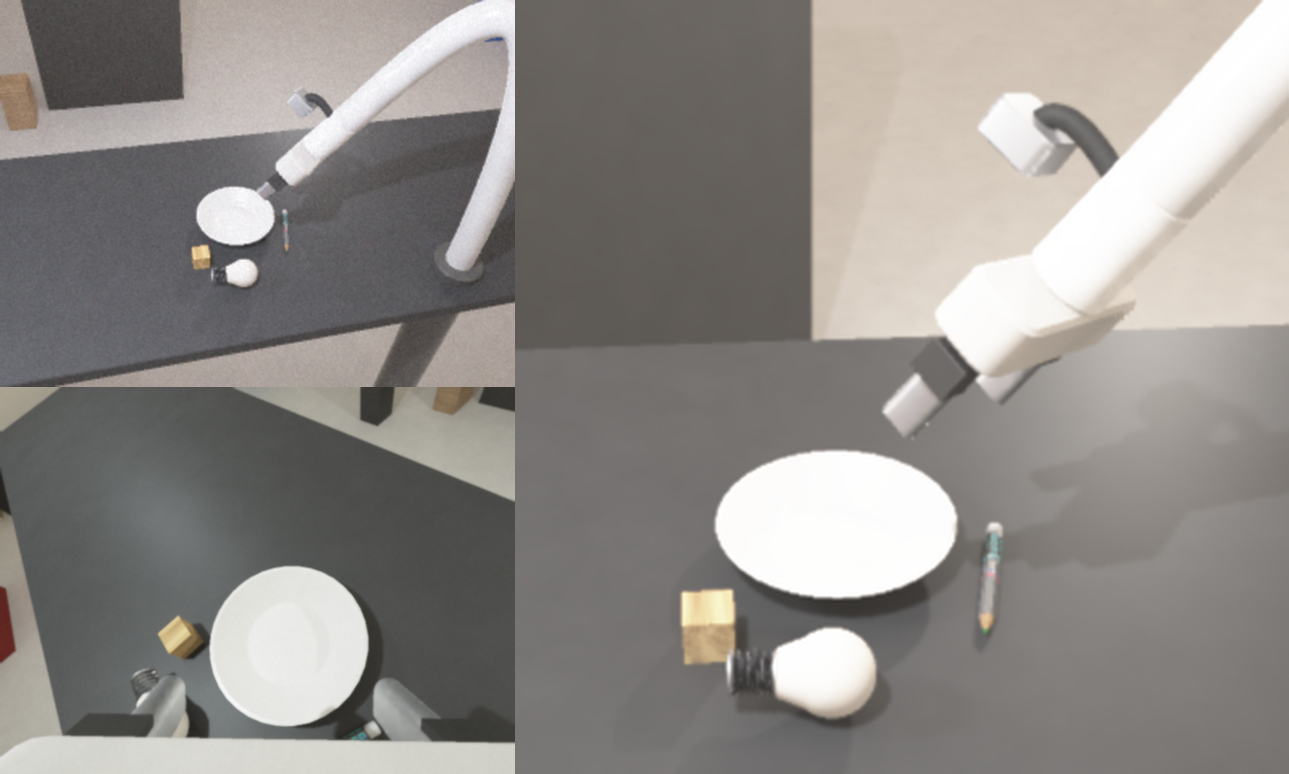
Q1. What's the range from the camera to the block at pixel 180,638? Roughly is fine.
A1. 277 mm.

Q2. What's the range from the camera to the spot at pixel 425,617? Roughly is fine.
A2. 241 mm.

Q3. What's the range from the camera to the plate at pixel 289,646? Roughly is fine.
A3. 263 mm.

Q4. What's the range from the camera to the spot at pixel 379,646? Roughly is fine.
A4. 242 mm.

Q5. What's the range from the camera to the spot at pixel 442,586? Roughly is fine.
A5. 249 mm.

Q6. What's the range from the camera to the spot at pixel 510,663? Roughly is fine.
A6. 209 mm.

